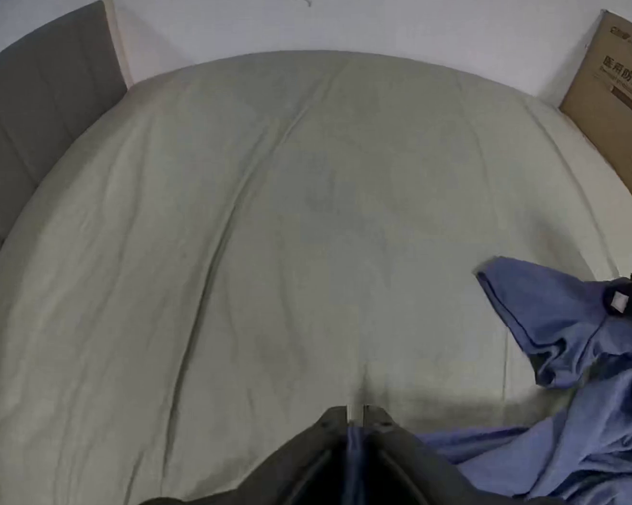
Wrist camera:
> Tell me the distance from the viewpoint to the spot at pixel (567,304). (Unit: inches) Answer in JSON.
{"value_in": 7}
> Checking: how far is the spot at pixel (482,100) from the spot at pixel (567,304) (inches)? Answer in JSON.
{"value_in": 21}
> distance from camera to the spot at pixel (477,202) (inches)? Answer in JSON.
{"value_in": 11}
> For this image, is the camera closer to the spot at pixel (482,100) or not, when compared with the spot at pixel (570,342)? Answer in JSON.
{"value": false}
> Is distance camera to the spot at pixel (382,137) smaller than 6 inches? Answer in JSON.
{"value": false}
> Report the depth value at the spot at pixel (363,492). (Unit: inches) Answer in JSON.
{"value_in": 3}
